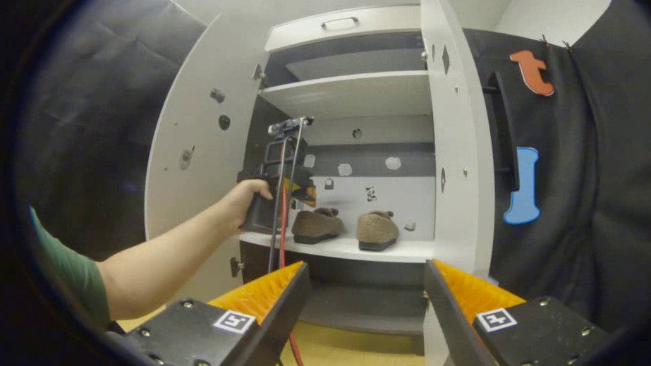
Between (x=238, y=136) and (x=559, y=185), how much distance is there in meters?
1.08

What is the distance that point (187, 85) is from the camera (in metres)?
0.35

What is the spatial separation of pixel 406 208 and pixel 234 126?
54.1 cm

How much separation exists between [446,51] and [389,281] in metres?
0.67

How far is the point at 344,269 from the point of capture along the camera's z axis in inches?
26.40

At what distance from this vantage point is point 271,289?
0.11m

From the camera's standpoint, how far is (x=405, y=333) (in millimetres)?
338

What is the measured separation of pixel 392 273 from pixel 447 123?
1.776 feet

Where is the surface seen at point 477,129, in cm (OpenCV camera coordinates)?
(11.4, -4.6, 13.7)

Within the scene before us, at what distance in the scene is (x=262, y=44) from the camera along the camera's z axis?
1.824 feet

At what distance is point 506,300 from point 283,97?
0.70 m

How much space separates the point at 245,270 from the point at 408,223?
1.602 ft

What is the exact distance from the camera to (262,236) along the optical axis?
0.55m

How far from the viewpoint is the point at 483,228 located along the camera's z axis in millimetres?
129

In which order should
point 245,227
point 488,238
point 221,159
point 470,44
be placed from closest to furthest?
1. point 488,238
2. point 245,227
3. point 221,159
4. point 470,44

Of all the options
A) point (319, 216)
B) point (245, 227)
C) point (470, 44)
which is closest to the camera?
point (245, 227)

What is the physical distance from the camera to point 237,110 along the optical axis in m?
0.51

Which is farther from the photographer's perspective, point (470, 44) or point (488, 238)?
point (470, 44)

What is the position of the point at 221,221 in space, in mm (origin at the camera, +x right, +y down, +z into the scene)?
(-162, 67, 316)

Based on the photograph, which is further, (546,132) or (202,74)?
(546,132)

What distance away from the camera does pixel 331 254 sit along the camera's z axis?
0.43 metres

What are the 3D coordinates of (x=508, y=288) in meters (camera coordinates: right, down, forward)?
(0.647, 0.474, 0.543)

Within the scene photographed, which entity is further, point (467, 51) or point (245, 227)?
point (245, 227)
